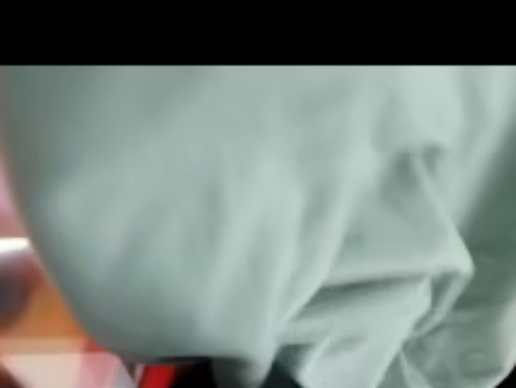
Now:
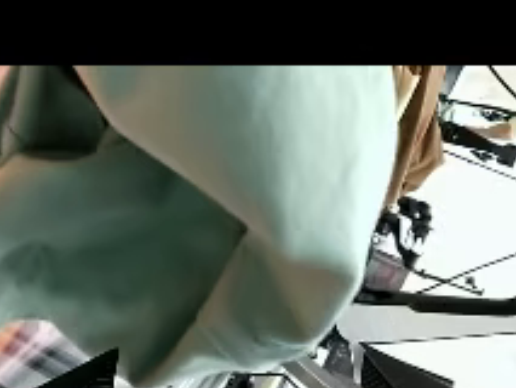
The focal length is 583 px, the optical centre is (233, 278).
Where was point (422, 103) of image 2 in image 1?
out of view
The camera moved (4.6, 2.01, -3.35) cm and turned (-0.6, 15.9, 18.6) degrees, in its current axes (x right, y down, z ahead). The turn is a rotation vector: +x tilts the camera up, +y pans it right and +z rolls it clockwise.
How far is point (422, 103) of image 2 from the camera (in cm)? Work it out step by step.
Same point in image 1: out of view, so can't triangulate
Depth ≈ 86.0 cm
